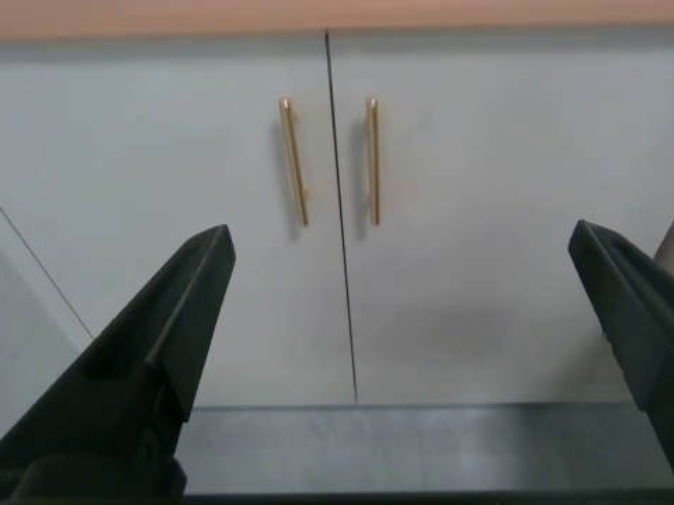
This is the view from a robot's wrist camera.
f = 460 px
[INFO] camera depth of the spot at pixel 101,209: 21.1 in
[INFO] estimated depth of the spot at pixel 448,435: 35.9 in
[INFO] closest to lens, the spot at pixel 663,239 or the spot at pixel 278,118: the spot at pixel 278,118
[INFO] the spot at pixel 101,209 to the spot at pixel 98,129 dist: 4.2 in
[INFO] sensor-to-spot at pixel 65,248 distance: 22.9 in
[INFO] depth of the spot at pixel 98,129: 18.2 in
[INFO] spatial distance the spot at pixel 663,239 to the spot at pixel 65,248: 29.1 in
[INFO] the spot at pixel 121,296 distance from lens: 25.4 in
